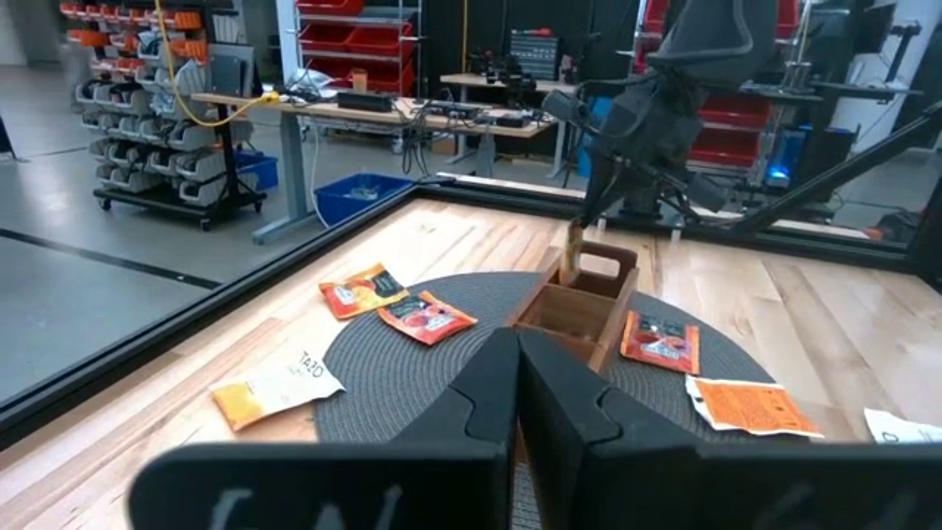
Determine how far the end effector tips are from the red-orange sachet seen at (371, 289).
Around 399 mm to the red-orange sachet seen at (371, 289).
